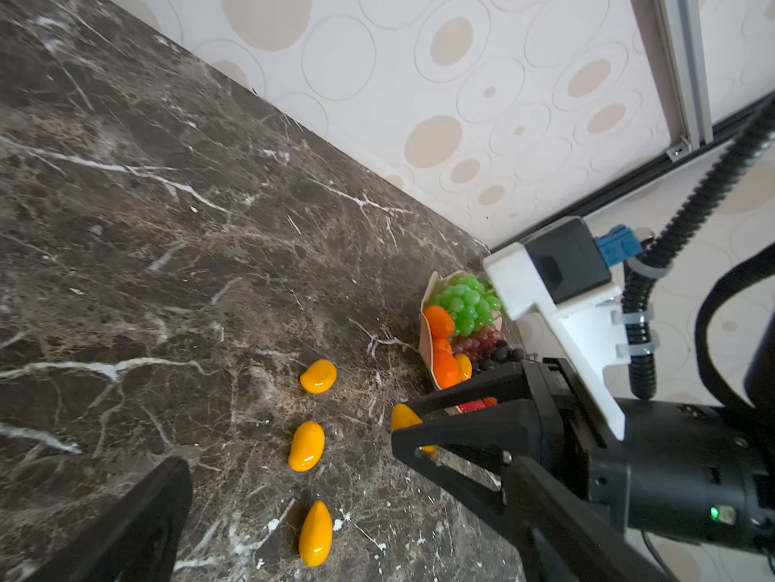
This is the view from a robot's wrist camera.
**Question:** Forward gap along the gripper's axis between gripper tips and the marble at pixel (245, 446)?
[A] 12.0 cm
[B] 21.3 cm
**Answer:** [A] 12.0 cm

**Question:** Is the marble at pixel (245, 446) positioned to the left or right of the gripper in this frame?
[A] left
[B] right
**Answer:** [A] left

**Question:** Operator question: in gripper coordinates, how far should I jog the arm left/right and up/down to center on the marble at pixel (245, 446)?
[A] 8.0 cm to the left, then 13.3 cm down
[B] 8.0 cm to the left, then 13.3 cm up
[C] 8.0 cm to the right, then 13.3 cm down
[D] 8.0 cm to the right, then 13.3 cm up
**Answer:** [A] 8.0 cm to the left, then 13.3 cm down

